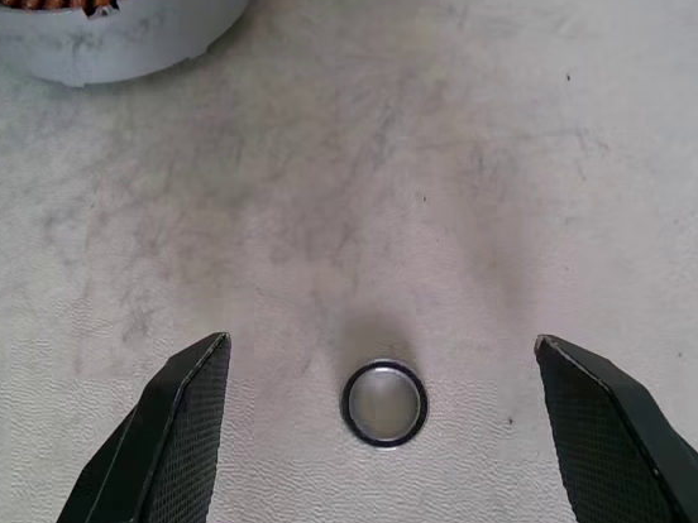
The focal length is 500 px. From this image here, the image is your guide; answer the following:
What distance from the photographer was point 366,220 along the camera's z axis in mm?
156

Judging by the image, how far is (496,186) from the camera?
0.16 metres

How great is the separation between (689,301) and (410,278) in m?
0.08

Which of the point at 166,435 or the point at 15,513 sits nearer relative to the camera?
the point at 166,435

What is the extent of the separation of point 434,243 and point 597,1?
0.12 meters

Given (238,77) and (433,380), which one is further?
(238,77)

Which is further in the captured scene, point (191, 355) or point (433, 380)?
point (433, 380)

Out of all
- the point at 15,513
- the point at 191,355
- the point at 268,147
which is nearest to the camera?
the point at 191,355

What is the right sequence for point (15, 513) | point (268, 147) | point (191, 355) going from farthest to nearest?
1. point (268, 147)
2. point (15, 513)
3. point (191, 355)

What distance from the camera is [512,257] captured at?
15.1 cm

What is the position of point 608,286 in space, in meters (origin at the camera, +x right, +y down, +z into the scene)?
(0.076, 0.007, 0.148)

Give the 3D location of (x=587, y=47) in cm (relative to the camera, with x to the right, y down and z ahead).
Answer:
(8.7, -7.8, 18.6)

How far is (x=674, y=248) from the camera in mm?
155

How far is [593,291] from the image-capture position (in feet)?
0.48

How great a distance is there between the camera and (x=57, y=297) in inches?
5.66

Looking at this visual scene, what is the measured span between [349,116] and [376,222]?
4.2cm

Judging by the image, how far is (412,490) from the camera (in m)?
0.12

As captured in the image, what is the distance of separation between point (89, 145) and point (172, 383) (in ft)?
0.40

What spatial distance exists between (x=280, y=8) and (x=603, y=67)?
0.396 feet

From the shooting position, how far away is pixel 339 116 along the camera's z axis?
172 millimetres

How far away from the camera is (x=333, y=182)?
6.36 inches

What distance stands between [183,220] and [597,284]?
0.415 ft

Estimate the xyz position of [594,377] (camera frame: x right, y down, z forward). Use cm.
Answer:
(4.1, 1.9, 8.4)
